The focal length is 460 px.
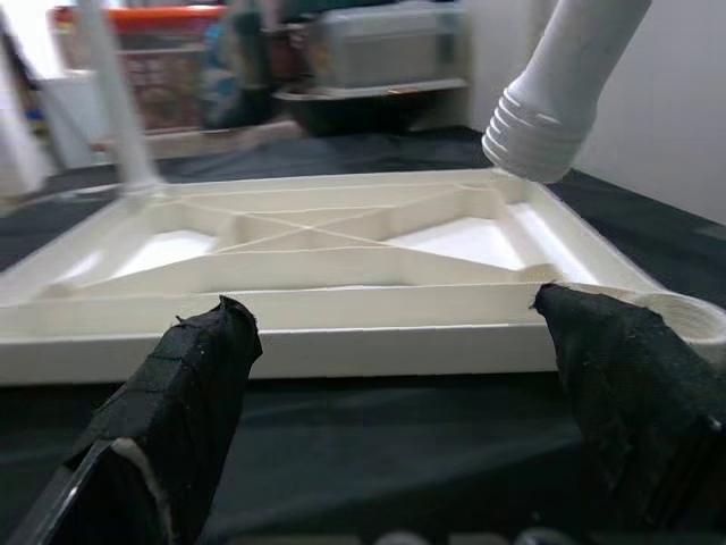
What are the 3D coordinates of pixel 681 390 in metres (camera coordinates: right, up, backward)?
(0.044, -0.016, -0.064)

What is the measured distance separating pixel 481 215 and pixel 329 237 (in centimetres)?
17.6

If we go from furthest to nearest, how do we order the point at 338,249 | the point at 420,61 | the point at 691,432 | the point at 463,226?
the point at 420,61 → the point at 463,226 → the point at 338,249 → the point at 691,432

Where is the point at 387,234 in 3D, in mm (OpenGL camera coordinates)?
(20, 37, -425)

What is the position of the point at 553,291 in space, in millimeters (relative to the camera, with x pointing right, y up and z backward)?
(42, -4, -104)

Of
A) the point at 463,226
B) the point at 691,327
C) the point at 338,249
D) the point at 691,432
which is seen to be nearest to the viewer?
the point at 691,432

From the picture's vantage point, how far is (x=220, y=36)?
1123 millimetres

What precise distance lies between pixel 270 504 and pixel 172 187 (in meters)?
0.417

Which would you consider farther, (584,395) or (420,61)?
(420,61)

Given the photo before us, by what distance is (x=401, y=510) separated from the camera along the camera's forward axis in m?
0.220

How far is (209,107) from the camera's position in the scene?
3.873 ft

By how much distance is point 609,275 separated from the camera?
0.318 meters

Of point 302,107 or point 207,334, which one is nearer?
point 207,334

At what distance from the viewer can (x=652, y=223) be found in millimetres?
490

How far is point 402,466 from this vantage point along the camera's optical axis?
9.22 inches

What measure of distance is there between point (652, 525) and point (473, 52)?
985mm

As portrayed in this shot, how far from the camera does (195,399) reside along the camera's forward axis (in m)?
0.073

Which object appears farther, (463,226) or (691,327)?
(463,226)

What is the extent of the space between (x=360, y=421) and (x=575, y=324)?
190 mm

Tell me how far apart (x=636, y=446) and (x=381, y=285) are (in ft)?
0.901

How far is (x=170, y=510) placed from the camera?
2.57 inches

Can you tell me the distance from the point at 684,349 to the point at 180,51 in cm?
130.0

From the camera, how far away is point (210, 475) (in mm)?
77
